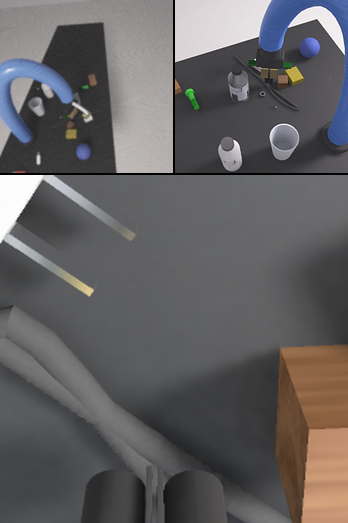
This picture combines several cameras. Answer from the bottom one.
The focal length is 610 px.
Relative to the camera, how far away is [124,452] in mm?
135

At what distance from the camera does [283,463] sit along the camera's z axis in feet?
0.438

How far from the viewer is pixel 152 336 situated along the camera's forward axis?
0.129 meters

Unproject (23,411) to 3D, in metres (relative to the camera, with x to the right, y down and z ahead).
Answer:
(-0.034, 0.014, 0.138)

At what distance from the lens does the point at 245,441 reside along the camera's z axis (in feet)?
0.469

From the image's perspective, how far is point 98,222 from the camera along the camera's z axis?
117 mm

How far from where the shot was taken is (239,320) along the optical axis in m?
0.128

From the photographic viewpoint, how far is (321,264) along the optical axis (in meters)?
0.122

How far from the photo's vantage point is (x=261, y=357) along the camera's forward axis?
0.132m

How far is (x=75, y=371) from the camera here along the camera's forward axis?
0.126 meters

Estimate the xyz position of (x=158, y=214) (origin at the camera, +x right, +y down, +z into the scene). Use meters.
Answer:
(-0.003, -0.026, 0.116)
